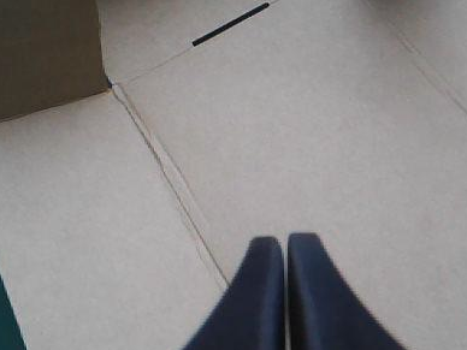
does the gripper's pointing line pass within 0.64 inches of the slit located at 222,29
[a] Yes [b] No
[b] No
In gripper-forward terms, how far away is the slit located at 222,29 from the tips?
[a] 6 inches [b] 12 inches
[b] 12 inches
